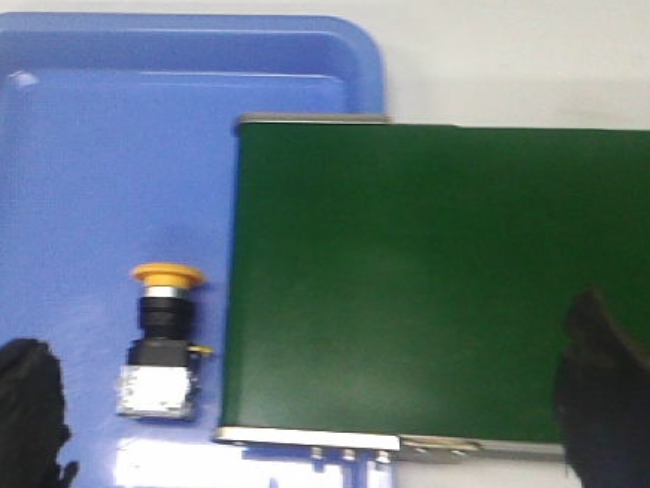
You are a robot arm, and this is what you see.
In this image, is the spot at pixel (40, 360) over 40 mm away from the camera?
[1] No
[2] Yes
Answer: 2
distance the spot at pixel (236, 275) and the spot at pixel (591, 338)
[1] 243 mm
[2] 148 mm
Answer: 1
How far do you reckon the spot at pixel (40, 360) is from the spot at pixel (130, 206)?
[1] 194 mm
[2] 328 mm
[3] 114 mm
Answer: 2
